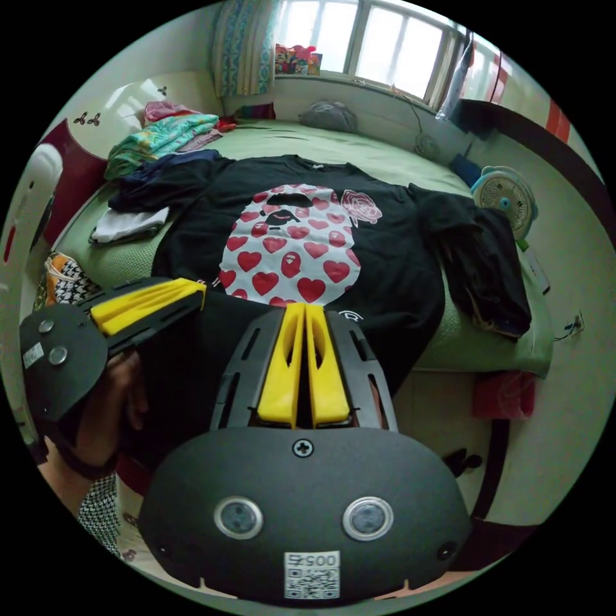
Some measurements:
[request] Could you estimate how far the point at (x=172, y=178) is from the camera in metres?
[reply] around 0.282 m
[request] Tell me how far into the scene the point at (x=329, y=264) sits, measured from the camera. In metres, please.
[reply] around 0.253 m
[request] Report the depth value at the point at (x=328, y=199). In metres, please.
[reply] around 0.328 m
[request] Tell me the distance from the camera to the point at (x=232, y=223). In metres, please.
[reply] around 0.281 m
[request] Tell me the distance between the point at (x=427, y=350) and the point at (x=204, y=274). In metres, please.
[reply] around 0.378 m
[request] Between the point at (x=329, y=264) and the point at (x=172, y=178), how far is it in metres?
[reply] around 0.441 m
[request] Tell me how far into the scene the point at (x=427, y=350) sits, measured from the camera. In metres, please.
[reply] around 0.258 m
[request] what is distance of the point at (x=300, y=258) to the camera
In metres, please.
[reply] around 0.253 m
